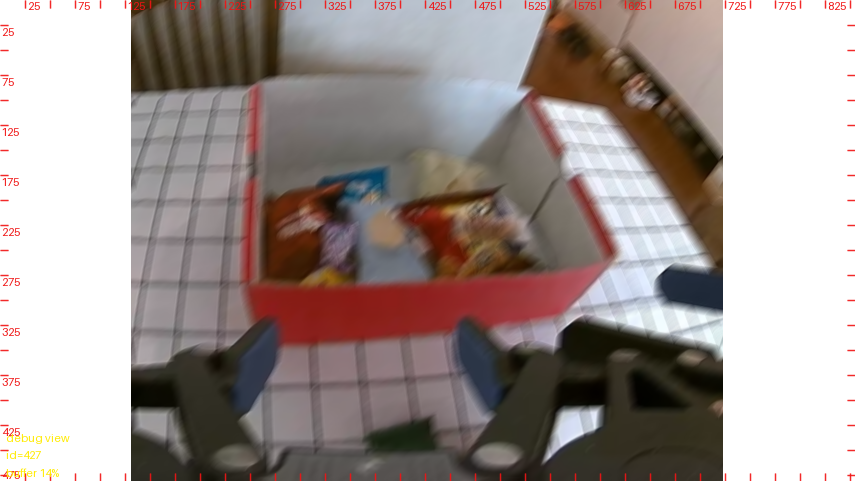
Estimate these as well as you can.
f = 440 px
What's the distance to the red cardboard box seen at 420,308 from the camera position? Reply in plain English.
The red cardboard box seen at 420,308 appears at a camera distance of 12.4 in.
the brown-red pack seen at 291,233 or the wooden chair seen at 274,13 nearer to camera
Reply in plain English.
Checking the brown-red pack seen at 291,233 against the wooden chair seen at 274,13, the one with less depth is the brown-red pack.
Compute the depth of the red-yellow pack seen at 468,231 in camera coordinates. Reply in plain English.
In camera coordinates, the red-yellow pack seen at 468,231 has a depth of 14.6 in.
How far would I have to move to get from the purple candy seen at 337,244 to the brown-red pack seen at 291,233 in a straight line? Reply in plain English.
As the crow flies, the purple candy seen at 337,244 to the brown-red pack seen at 291,233 is 1.6 in.
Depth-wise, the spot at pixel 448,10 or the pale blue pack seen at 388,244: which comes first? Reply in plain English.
Of the pale blue pack seen at 388,244 and the spot at pixel 448,10, the one nearer the lens is the pale blue pack seen at 388,244.
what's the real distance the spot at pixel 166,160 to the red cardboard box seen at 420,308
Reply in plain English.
The segment joining the spot at pixel 166,160 and the red cardboard box seen at 420,308 has a length of 12.9 in.
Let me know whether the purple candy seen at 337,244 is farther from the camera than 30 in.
No.
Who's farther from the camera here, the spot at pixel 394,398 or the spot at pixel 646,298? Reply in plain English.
Comparing how far the spot at pixel 394,398 and the spot at pixel 646,298 are from the camera, the farther is the spot at pixel 646,298.
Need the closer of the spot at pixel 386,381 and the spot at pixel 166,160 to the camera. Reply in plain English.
Of the two, the spot at pixel 386,381 and the spot at pixel 166,160, the one nearest the camera is the spot at pixel 386,381.
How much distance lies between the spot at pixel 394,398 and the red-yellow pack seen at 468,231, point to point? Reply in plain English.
The spot at pixel 394,398 and the red-yellow pack seen at 468,231 are 5.9 in apart.
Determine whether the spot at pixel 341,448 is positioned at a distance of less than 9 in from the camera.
No.
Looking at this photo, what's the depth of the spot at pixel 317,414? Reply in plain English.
From the viewpoint of this photo, the spot at pixel 317,414 is 12.4 in away.
